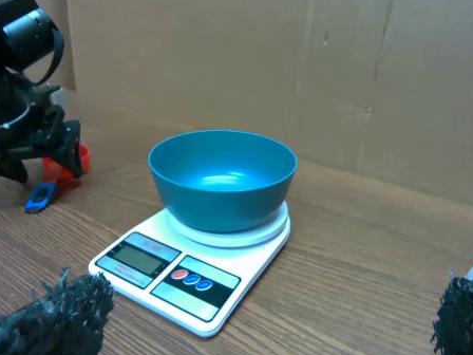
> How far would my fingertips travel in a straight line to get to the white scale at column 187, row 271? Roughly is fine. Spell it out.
twenty-seven centimetres
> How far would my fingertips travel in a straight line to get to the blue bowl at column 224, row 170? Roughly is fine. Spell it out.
thirty-nine centimetres
